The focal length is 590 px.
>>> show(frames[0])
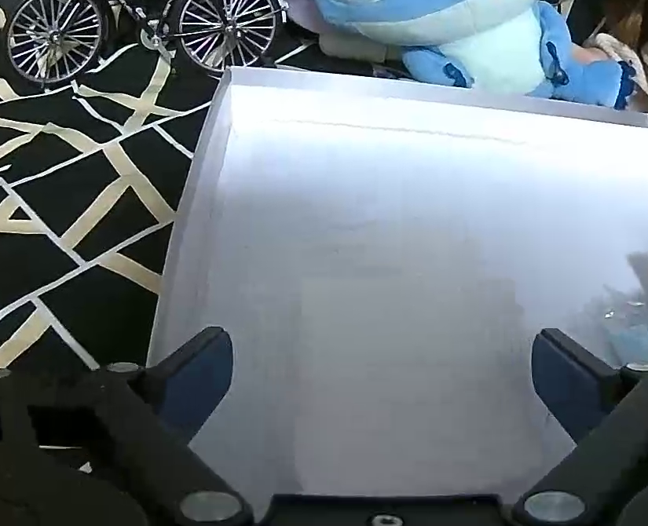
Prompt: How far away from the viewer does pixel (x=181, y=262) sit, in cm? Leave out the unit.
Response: 19

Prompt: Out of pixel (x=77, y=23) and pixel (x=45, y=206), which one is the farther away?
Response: pixel (x=77, y=23)

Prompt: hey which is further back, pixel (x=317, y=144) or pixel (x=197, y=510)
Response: pixel (x=317, y=144)

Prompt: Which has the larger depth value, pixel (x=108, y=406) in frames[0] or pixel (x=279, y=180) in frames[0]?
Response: pixel (x=279, y=180) in frames[0]

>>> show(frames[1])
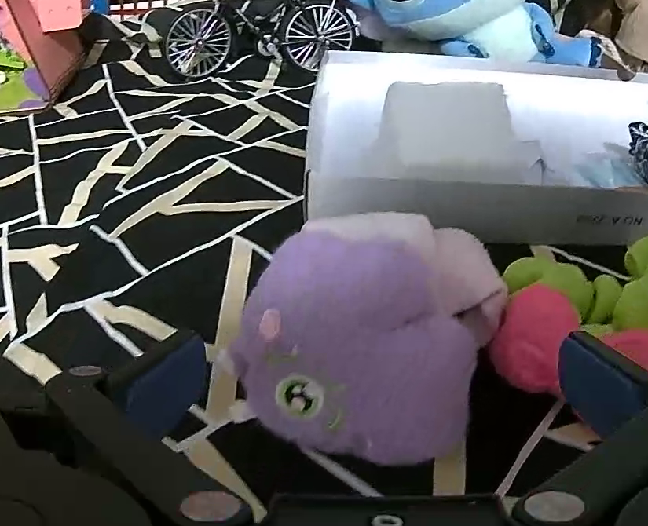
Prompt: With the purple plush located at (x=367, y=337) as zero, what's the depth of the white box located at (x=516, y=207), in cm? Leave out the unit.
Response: 10

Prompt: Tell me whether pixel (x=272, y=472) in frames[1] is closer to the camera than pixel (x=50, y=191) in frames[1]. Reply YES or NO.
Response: YES

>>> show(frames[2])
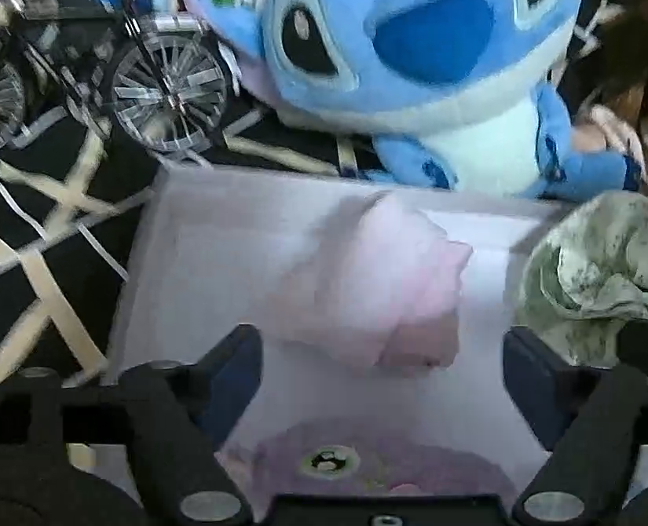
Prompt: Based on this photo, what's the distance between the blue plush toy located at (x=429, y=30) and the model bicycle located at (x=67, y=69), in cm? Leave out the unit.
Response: 19

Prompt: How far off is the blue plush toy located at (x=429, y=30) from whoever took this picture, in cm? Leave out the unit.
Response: 21

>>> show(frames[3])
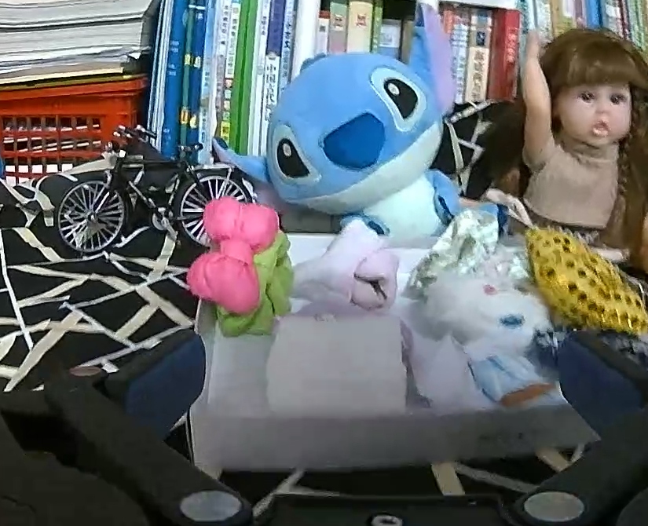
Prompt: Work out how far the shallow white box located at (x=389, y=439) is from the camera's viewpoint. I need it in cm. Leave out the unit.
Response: 26

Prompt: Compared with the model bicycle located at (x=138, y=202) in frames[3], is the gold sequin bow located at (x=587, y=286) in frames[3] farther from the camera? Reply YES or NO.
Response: NO

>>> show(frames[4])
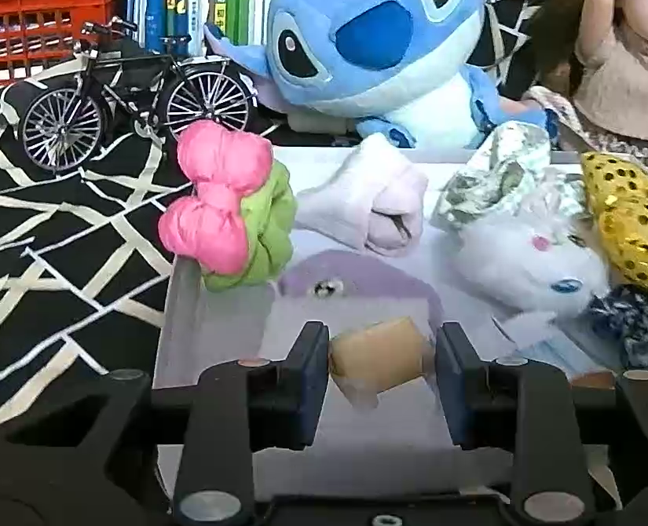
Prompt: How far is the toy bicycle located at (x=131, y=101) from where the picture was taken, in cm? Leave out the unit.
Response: 41

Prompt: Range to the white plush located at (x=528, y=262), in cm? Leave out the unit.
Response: 27

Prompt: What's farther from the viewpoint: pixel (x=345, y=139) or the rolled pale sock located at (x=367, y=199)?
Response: pixel (x=345, y=139)

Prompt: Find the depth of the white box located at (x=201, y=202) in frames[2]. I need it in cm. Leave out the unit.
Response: 25

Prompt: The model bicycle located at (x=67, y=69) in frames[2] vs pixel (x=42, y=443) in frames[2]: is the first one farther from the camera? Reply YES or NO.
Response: YES

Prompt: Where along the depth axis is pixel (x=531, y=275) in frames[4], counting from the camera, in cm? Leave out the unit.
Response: 26

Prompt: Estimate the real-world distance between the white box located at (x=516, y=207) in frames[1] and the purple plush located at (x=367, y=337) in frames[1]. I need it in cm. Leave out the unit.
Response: 14

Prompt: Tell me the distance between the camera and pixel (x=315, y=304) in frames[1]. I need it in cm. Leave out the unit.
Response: 17

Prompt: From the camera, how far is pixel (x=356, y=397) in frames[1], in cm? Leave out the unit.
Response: 17

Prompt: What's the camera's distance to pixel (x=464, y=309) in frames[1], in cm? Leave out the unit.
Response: 19

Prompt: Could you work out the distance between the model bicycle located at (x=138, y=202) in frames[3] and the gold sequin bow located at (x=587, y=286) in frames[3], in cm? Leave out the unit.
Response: 37

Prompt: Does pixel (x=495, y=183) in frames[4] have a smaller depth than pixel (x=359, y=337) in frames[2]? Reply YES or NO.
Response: NO

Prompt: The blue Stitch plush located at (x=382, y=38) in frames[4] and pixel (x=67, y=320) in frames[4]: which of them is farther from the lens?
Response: blue Stitch plush located at (x=382, y=38) in frames[4]

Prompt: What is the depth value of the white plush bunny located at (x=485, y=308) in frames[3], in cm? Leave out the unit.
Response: 34

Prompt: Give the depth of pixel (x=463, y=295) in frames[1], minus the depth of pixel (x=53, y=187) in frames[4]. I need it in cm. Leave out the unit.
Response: -19

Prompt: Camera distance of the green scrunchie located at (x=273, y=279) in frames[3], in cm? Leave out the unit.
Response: 36

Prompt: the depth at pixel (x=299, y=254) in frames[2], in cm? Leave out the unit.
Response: 26

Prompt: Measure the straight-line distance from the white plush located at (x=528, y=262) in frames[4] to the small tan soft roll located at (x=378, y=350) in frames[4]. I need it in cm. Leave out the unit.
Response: 14

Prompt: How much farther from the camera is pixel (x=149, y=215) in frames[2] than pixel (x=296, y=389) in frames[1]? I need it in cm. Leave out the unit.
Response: 5

